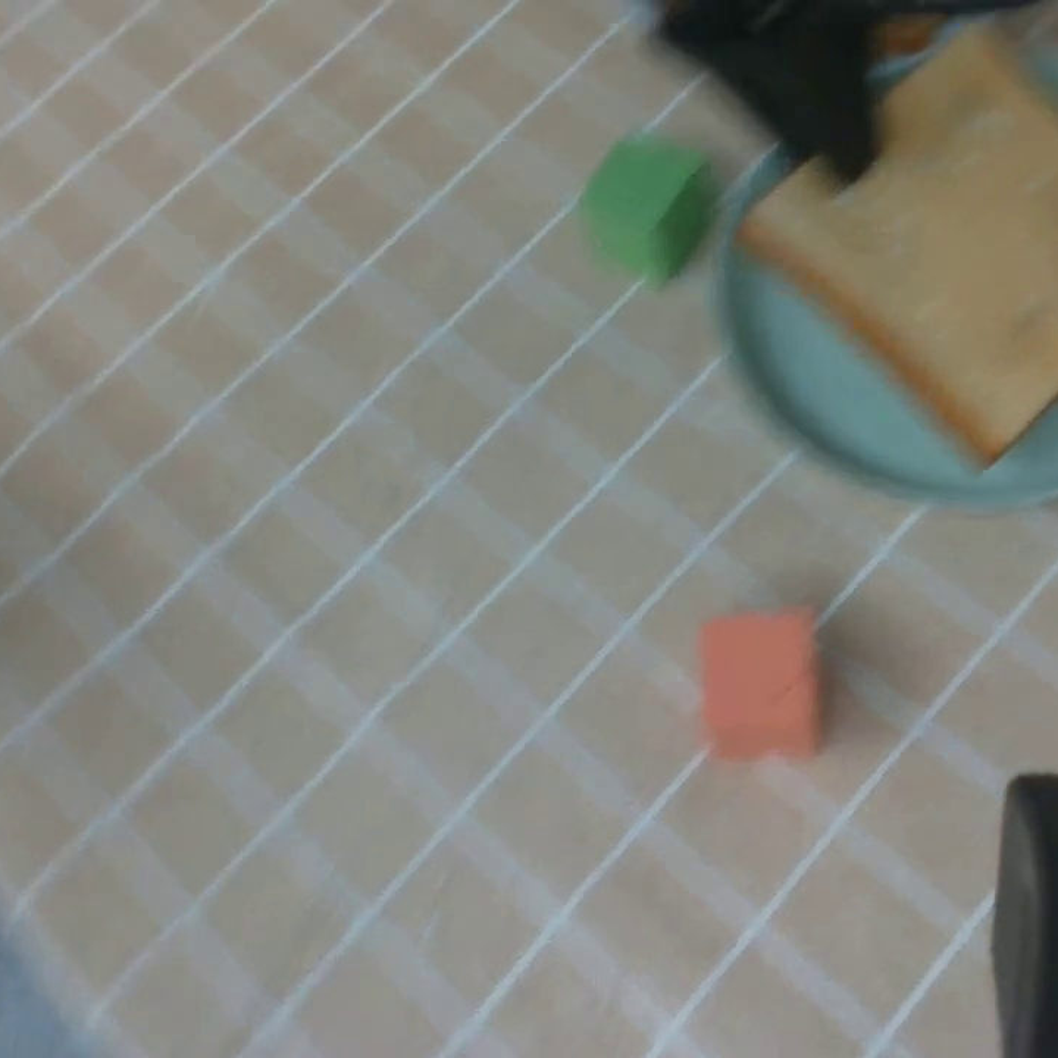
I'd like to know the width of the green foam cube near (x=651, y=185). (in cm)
4.7 centimetres
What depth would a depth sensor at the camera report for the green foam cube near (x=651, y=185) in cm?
49.4 centimetres
